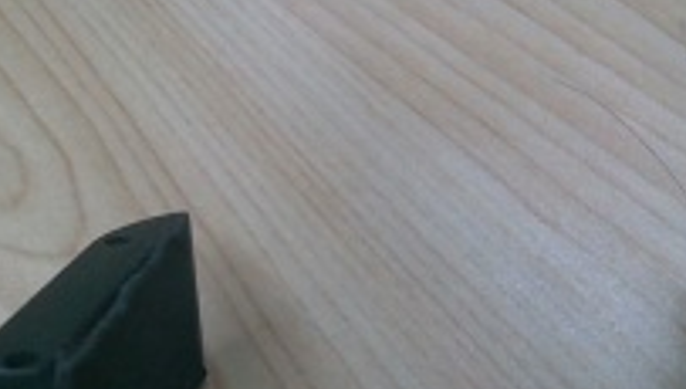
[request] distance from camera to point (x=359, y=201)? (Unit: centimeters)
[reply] 11.6
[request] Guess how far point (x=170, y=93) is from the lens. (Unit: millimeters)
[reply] 129
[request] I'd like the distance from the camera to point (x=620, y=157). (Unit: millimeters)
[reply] 116
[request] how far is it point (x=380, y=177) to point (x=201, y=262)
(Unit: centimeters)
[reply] 3.0
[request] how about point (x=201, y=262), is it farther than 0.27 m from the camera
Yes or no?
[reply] no
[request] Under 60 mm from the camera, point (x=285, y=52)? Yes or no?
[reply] no
